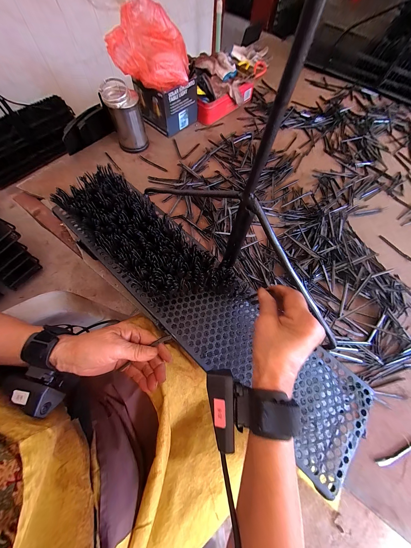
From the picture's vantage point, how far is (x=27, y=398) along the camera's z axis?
0.211 m

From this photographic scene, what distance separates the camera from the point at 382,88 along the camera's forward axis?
26.43 inches

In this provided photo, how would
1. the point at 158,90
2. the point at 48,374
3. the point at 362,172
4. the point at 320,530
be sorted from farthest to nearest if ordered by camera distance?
the point at 320,530
the point at 362,172
the point at 158,90
the point at 48,374

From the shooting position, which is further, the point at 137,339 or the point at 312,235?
the point at 312,235

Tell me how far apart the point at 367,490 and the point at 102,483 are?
0.390m

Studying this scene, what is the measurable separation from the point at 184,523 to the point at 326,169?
2.668ft

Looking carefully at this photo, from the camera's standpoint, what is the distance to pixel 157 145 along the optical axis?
0.556 metres

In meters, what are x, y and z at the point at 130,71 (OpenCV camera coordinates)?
(-0.180, -0.487, 0.449)

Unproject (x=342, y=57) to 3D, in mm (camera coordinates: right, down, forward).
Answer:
(489, -773, 667)

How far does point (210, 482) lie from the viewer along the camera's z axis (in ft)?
0.991

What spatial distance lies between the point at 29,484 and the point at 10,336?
0.152 metres

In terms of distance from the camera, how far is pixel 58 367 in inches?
9.06

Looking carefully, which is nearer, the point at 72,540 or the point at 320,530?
the point at 72,540

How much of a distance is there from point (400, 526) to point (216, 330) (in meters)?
0.388

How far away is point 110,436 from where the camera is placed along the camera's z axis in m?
0.279

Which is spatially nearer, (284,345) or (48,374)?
(284,345)

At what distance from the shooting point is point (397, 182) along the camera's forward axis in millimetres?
540

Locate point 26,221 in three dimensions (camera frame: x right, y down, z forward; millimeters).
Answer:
(-983, -290, 1025)

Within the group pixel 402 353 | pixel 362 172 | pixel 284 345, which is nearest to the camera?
pixel 284 345

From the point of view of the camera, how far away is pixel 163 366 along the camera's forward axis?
266 millimetres

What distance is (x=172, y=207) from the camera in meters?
0.473

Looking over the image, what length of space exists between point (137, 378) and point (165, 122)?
2.126ft

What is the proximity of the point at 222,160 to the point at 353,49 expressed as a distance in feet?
2.130
